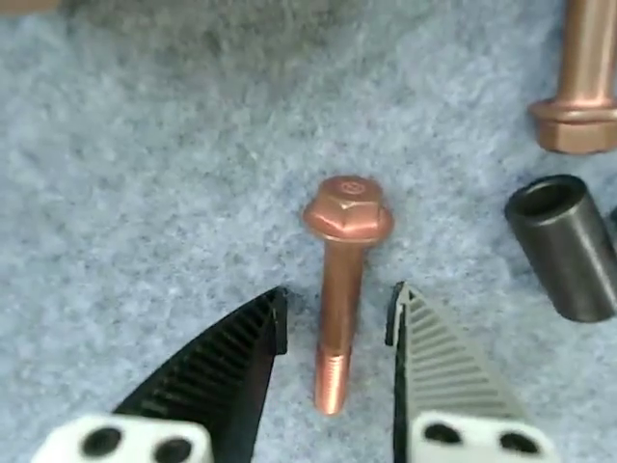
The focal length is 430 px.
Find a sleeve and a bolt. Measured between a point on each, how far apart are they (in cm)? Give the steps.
Sleeve: pixel (564, 246), depth ≈ 9.7 cm
Bolt: pixel (344, 252), depth ≈ 10.5 cm
Offset in the image plane ≈ 4.8 cm
Depth offset = 10.5 − 9.7 = 0.8 cm
Straight-line distance = √(offset in the image plane² + depth offset²) = √(4.8² + 0.8²) = 4.9 cm
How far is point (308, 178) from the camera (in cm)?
10.4
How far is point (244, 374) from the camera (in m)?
0.09
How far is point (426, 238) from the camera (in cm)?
11.2
